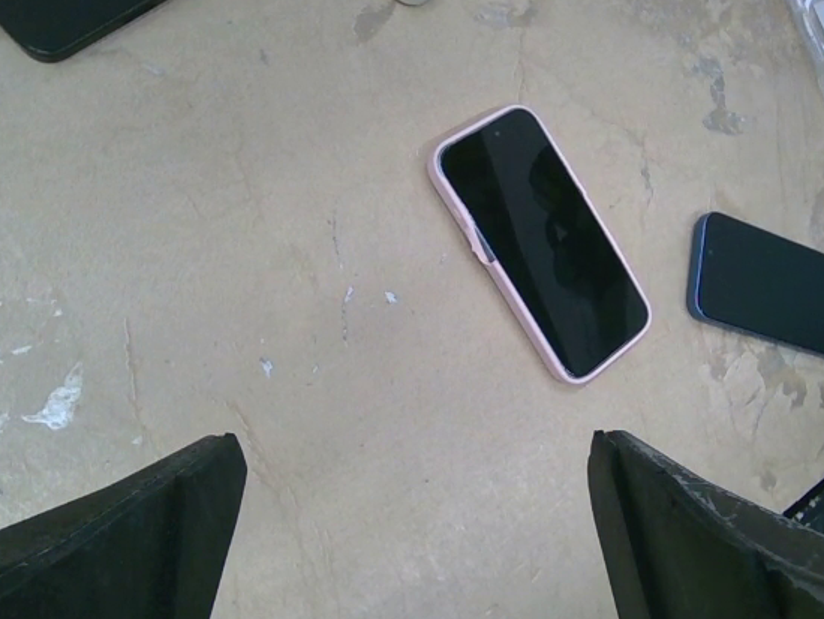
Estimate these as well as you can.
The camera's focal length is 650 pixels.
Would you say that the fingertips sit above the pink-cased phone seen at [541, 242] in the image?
No.
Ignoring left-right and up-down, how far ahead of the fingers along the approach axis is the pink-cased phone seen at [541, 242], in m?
Something like 0.196 m.
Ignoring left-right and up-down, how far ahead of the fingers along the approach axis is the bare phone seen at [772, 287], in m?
Something like 0.226 m.
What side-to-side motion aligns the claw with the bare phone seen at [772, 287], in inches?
My estimate is 8.6 in to the right.
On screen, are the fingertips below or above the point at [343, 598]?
The fingertips appear above the point at [343, 598] in the picture.
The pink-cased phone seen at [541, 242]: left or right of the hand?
That's right.
